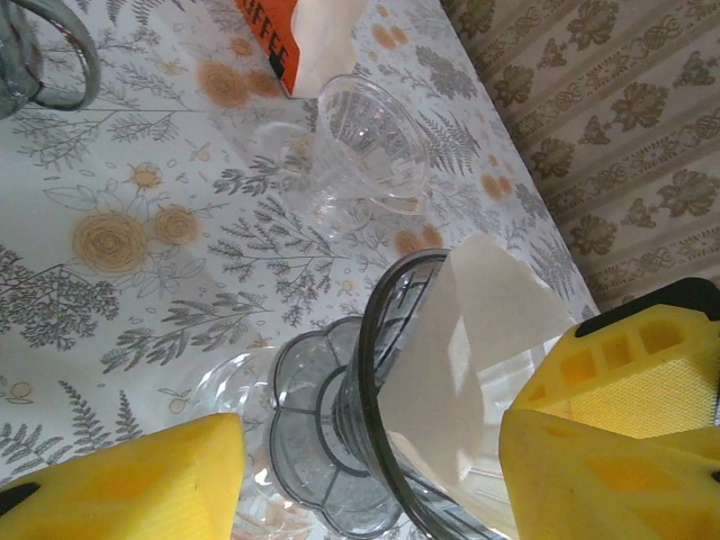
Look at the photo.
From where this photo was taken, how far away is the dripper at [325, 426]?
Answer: 18.9 centimeters.
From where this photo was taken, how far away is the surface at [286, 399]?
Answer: 18.3 centimeters.
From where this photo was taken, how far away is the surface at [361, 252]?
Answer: 38.8 centimeters.
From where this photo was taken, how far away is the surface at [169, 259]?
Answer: 27.8 centimeters.
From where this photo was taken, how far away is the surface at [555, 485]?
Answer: 6.8 centimeters.
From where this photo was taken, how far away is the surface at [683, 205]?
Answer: 60.1 centimeters.
